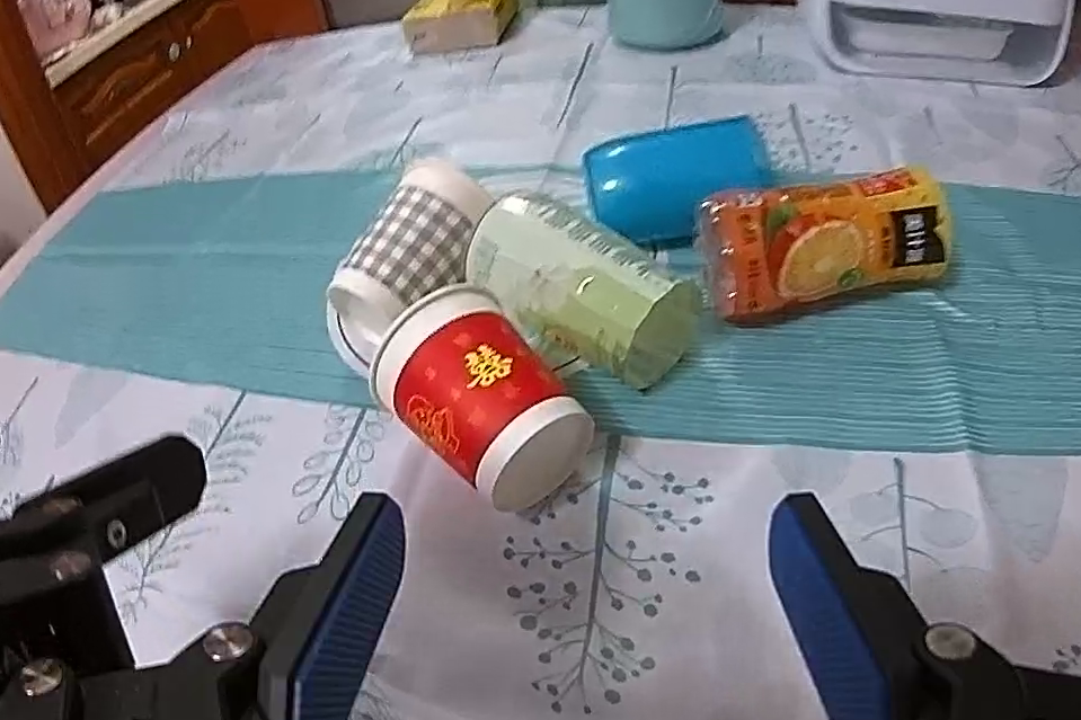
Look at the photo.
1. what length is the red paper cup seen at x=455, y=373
~3.7in
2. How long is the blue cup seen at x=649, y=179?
~4.0in
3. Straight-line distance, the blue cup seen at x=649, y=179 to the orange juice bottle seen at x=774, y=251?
~3.6in
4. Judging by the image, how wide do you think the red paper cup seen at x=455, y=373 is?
~2.2in
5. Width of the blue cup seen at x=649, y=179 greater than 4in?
No
